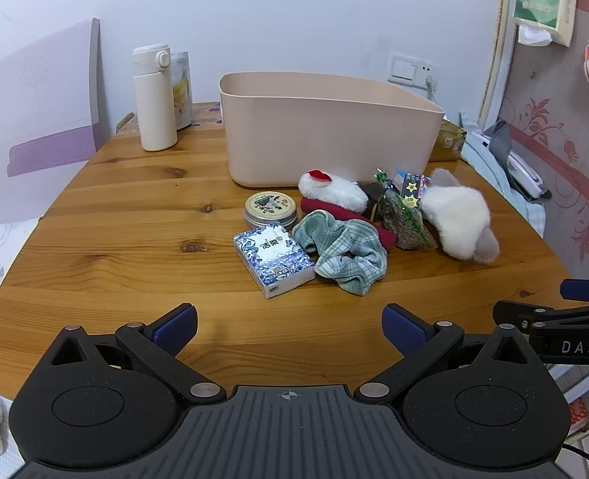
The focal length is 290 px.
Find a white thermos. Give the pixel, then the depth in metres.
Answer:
(155, 97), 0.366 metres

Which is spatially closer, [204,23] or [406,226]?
[406,226]

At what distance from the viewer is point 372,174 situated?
0.35m

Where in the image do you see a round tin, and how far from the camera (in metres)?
(270, 209), 0.282 metres

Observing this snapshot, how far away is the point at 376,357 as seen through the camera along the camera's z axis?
0.19 m

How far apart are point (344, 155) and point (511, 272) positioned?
246 millimetres

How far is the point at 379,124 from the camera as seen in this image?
0.974 feet

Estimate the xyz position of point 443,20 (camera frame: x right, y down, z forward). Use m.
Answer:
(0.439, -0.636, 0.567)

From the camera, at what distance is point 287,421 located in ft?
0.17

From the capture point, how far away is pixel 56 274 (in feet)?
0.70

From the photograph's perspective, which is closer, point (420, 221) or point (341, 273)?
point (341, 273)

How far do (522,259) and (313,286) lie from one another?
0.28 metres

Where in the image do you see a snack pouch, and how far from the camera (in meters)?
[182, 89], 0.474 meters

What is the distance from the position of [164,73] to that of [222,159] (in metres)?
0.17

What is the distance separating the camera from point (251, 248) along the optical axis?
237mm

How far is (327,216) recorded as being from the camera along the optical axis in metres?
0.24

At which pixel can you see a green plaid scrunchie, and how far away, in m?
(345,251), 0.226 m

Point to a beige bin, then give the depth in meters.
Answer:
(330,132), 0.296 meters

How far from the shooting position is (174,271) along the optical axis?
23.8 centimetres

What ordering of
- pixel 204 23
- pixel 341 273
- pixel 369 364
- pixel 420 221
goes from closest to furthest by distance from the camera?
1. pixel 369 364
2. pixel 341 273
3. pixel 420 221
4. pixel 204 23

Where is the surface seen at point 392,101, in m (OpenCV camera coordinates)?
(0.174, -0.244, 0.445)

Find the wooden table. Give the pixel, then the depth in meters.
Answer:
(118, 232), 0.270 meters

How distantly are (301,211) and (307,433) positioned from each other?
0.28 meters
